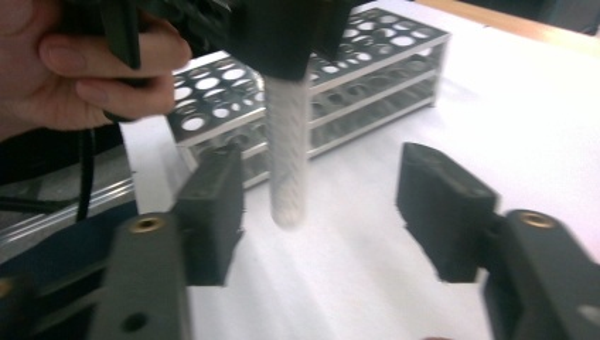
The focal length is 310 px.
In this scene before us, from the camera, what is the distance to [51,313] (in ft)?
0.200

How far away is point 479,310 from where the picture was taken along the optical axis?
0.175 m

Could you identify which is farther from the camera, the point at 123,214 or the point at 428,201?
the point at 123,214

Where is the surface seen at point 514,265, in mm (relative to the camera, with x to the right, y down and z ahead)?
(43, 19, 62)

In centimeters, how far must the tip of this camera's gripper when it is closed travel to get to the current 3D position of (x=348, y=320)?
10.9

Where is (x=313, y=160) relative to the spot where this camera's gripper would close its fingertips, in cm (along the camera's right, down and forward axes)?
(0.4, -1.5, 16.7)

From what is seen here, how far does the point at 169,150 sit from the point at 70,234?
0.416 ft

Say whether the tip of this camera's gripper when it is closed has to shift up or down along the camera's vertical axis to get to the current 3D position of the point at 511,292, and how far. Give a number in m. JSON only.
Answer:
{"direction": "down", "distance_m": 0.019}

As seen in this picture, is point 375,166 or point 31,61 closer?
point 31,61

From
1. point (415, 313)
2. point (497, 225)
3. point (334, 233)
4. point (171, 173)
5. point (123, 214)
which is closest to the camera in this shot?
point (497, 225)

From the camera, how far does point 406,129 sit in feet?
0.964

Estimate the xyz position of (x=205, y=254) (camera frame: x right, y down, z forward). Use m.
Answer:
(-0.023, 0.021, 0.077)

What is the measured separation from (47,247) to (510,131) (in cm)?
44.8

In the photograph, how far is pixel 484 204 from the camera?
7.2 cm

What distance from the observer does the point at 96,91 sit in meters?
0.149

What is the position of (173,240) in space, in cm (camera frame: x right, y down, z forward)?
(-2.7, 1.5, 6.5)

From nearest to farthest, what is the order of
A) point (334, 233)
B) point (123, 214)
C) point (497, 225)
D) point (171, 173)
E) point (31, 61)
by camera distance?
point (497, 225) → point (31, 61) → point (334, 233) → point (171, 173) → point (123, 214)

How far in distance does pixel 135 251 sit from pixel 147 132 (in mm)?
317

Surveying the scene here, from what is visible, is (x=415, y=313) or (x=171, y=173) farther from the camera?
(x=171, y=173)

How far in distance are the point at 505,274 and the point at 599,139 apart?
0.938 ft

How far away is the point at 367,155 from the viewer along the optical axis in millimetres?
276

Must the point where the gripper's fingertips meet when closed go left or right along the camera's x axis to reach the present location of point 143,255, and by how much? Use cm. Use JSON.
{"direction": "left", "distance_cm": 4.0}

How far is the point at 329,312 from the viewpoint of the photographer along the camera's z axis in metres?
0.185

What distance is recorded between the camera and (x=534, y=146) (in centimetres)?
25.9

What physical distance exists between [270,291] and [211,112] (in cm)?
13.0

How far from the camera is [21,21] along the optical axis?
0.421ft

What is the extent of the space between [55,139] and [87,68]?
1.260 meters
